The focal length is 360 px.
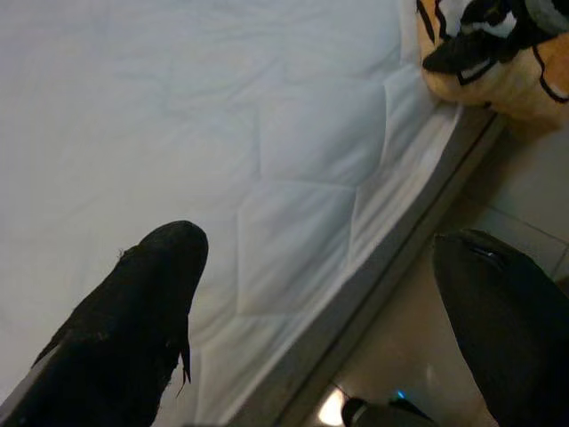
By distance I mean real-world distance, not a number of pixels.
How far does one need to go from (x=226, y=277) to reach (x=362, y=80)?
22.4cm

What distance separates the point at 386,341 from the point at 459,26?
0.67 m

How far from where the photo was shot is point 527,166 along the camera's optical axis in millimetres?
890

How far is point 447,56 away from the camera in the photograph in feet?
1.07

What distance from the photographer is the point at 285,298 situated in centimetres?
31.0

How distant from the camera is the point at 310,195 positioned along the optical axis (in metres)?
0.32

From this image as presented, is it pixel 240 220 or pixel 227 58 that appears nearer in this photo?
pixel 240 220

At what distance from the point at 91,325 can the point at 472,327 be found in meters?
0.08

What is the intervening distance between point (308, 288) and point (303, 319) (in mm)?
31

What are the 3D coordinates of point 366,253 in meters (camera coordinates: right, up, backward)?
(0.079, -0.040, -0.353)

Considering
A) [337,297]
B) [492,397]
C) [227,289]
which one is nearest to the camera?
[492,397]

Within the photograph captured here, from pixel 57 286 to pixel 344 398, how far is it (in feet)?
2.20

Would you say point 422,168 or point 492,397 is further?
point 422,168

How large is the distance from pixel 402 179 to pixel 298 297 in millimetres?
158

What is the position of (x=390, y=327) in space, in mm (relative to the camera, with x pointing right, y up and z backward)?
(239, -261, -818)

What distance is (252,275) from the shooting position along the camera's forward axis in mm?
295

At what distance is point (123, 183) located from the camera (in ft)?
1.07

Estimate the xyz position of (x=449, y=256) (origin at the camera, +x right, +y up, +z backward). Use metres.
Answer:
(0.043, -0.011, -0.094)

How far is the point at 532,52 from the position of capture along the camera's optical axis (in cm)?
35.4

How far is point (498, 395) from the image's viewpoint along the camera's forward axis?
0.07 meters

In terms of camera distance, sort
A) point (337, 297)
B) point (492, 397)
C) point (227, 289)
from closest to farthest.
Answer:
1. point (492, 397)
2. point (227, 289)
3. point (337, 297)

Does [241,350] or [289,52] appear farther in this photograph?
[289,52]

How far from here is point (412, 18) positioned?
36.3 cm
